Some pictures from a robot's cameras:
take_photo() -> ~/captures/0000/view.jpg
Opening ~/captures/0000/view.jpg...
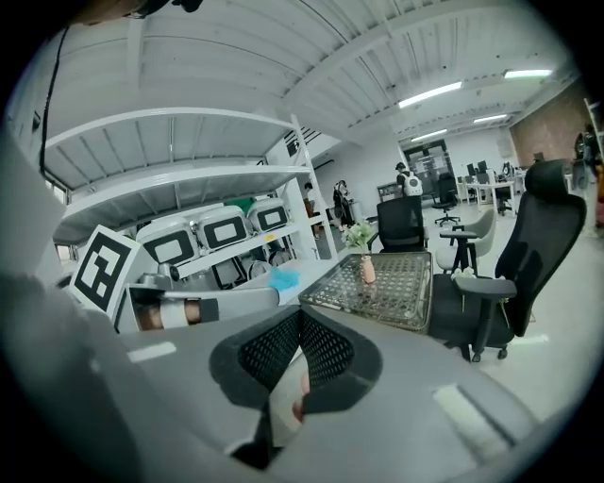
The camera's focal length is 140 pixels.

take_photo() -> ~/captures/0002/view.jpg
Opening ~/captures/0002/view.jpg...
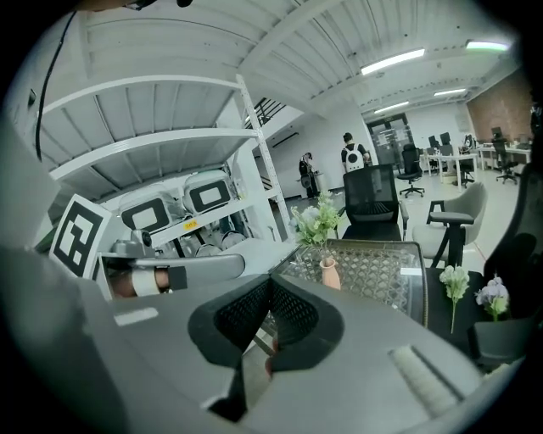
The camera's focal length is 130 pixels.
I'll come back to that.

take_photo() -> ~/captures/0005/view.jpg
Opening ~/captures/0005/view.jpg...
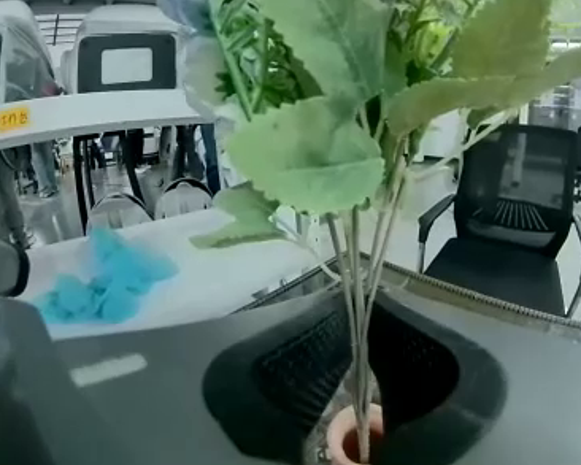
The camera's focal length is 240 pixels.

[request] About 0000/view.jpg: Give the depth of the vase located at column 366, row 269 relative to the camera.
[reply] I'd estimate 26.3 inches.
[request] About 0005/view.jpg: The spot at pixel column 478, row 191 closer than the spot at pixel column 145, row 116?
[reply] no
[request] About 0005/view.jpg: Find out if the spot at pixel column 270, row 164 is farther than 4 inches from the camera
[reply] no
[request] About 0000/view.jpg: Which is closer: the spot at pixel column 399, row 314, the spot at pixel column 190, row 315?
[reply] The spot at pixel column 190, row 315 sits closer.
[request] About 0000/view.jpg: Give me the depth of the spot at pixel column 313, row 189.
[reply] It's about 45.9 inches away.
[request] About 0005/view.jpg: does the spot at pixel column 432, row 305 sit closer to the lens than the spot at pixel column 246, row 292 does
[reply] yes
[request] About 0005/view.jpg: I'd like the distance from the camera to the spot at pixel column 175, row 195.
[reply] It's roughly 42.6 inches from the lens.
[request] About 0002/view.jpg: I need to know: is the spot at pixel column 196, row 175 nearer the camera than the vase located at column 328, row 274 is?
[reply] no
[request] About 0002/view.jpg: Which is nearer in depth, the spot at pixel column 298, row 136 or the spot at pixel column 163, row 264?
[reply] The spot at pixel column 163, row 264 is in front.
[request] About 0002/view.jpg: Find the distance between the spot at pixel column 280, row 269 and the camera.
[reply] That's 23.8 inches.
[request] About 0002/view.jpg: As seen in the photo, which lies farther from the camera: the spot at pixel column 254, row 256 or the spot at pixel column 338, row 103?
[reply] Looks like the spot at pixel column 338, row 103.
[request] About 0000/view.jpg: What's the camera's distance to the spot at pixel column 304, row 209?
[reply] It's about 64.2 inches away.
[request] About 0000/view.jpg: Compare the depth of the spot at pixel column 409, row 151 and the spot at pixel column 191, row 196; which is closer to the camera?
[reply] Closer: the spot at pixel column 191, row 196
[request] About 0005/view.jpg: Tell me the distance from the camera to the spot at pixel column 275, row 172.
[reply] 3.1 inches.
